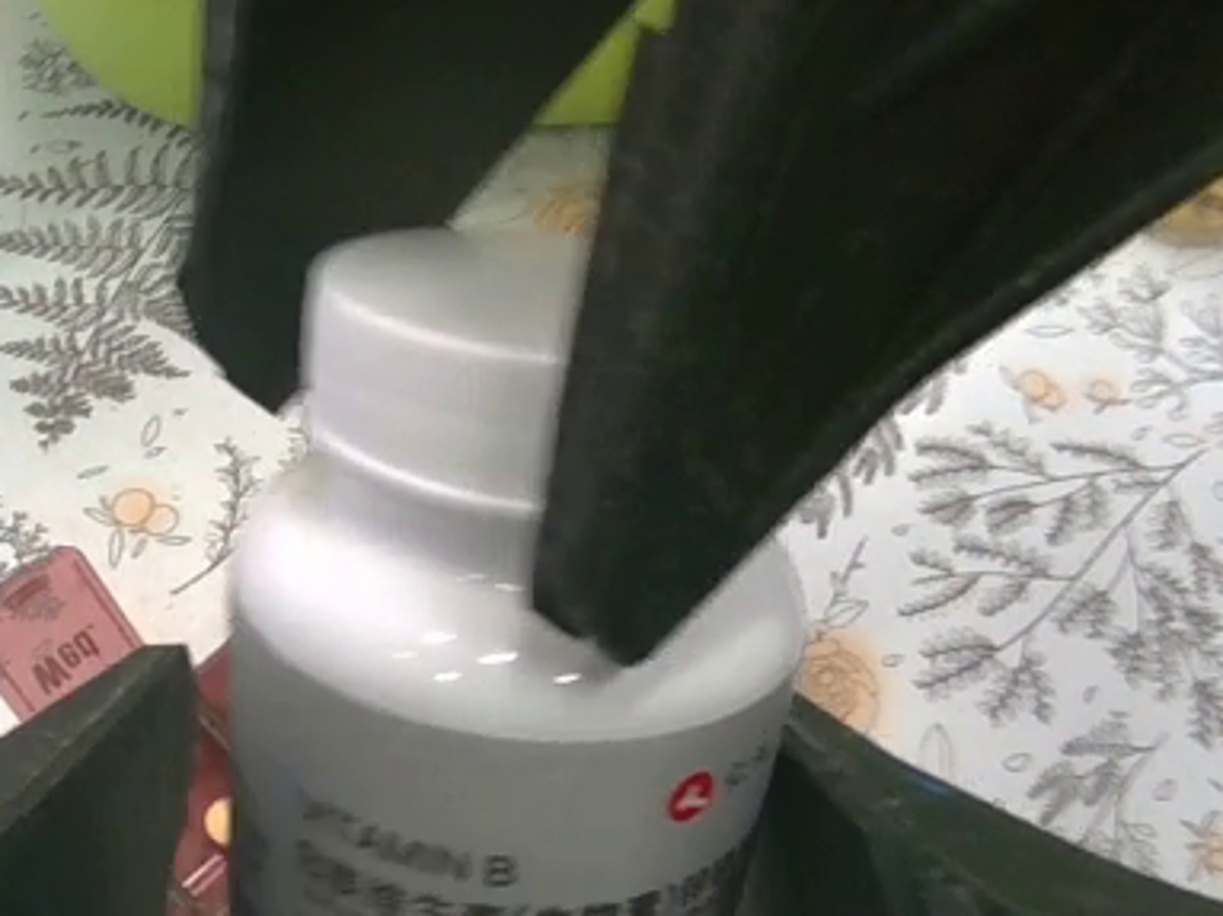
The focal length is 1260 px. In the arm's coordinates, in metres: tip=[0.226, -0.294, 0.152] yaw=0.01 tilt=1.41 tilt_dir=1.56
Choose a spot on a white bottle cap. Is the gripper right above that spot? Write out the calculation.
White bottle cap: at (435, 327)
Where the gripper would land: (445, 683)
Offset right in the image ≈ -0.009 m
Offset up in the image ≈ -0.004 m
Image right, in the arm's axes = (cos(yaw), sin(yaw)) = (cos(0.01), sin(0.01)) = (1.000, 0.010)
Image up, in the arm's axes = (-sin(yaw), cos(yaw)) = (-0.010, 1.000)
Move = offset right × image right + offset up × image up = -0.009 × (1.000, 0.010) + (-0.004) × (-0.010, 1.000) = (-0.009, -0.004) m
New position = tip + move = (0.226, -0.294) + (-0.009, -0.004) = (0.217, -0.298) m
Distance to move = √((-0.009)² + (-0.004)²) = 0.010 m
Lined up (within 0.02 m)? 0.010 < 0.02, so yes
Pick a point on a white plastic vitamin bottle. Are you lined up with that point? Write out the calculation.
White plastic vitamin bottle: at (493, 825)
Where the gripper would land: (445, 683)
Offset right in the image ≈ -0.001 m
Offset up in the image ≈ -0.032 m
Image right, in the arm's axes = (cos(yaw), sin(yaw)) = (cos(0.01), sin(0.01)) = (1.000, 0.010)
Image up, in the arm's axes = (-sin(yaw), cos(yaw)) = (-0.010, 1.000)
Move = offset right × image right + offset up × image up = -0.001 × (1.000, 0.010) + (-0.032) × (-0.010, 1.000) = (-0.001, -0.032) m
New position = tip + move = (0.226, -0.294) + (-0.001, -0.032) = (0.225, -0.326) m
Distance to move = √((-0.001)² + (-0.032)²) = 0.032 m
Lined up (within 0.02 m)? 0.032 ≥ 0.02, so no
